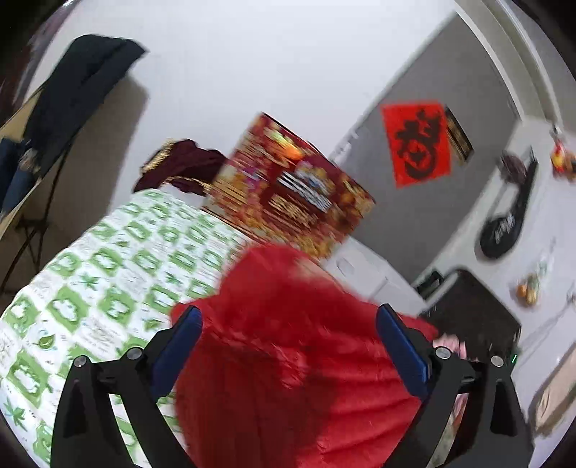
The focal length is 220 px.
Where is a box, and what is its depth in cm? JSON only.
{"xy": [288, 194], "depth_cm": 52.6}
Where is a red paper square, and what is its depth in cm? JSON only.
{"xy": [417, 144], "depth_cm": 68.2}
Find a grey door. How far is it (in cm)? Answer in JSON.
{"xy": [414, 216], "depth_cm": 82.5}
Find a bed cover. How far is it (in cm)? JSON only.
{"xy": [108, 274], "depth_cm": 19.6}
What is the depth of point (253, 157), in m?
0.47
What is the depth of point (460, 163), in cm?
72.6
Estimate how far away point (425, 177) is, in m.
0.75
